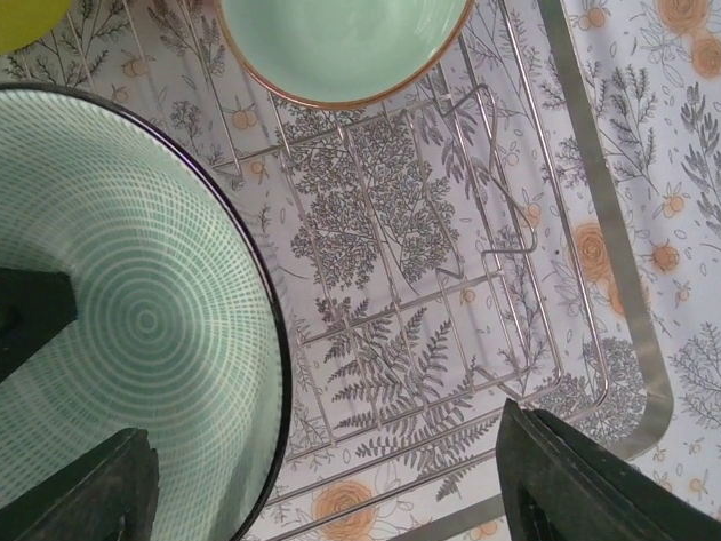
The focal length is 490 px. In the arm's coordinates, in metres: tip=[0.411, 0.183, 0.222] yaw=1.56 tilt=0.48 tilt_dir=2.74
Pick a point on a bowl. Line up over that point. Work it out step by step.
Bowl: pixel (335, 54)
Where the gripper would land: (264, 334)
Gap right in the picture ≈ 0.035 m
Gap up in the picture ≈ 0.151 m
Picture right, in the arm's axes = (cos(yaw), sin(yaw)) = (cos(1.56), sin(1.56)) = (0.011, 1.000)
Picture up, in the arm's axes = (-sin(yaw), cos(yaw)) = (-1.000, 0.011)
Move = gap right × picture right + gap up × picture up = 0.035 × (0.011, 1.000) + 0.151 × (-1.000, 0.011) = (-0.151, 0.037) m
Goal = tip + move = (0.411, 0.183) + (-0.151, 0.037) = (0.260, 0.220) m
Distance to move = √((-0.151)² + 0.037²) = 0.155 m
Lined up before moving (within 0.02 m)? 0.155 ≥ 0.02, so no
